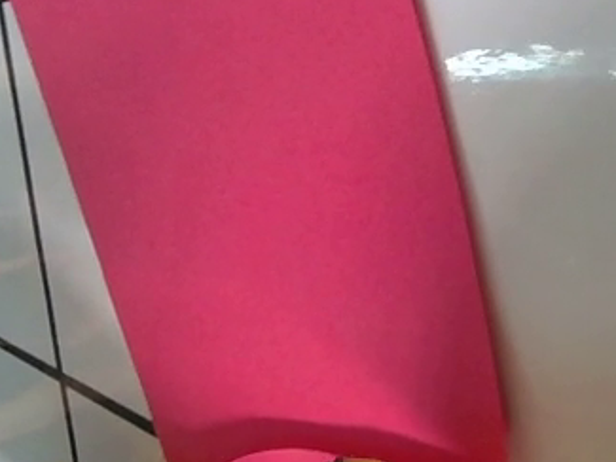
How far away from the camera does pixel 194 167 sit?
0.438ft

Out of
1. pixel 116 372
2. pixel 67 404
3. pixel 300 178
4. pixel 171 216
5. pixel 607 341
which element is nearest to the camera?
pixel 607 341

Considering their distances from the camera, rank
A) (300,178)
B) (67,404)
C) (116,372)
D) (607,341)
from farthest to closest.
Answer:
(67,404)
(116,372)
(300,178)
(607,341)

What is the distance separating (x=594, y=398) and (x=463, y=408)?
0.062 ft

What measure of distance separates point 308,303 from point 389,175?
28mm

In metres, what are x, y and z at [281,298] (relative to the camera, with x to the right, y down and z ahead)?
(-0.004, 0.011, 0.124)

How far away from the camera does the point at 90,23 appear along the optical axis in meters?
0.148

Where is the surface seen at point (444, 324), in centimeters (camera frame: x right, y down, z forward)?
(1.8, 1.3, 10.0)

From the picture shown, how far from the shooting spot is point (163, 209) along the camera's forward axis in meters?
0.144

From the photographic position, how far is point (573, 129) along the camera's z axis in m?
0.082

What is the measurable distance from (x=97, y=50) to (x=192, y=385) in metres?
0.069

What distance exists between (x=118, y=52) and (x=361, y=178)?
0.208ft

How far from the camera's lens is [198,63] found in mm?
126

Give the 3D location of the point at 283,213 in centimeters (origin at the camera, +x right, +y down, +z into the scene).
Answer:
(-0.4, -0.3, 11.9)

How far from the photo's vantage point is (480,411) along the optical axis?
0.099 m

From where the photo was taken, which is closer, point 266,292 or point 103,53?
point 266,292

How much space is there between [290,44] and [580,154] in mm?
47

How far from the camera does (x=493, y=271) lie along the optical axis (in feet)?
0.309

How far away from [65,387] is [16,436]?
5.5 cm

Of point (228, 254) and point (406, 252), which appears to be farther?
point (228, 254)

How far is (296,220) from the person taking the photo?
117 mm

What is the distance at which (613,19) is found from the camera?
7.6 cm
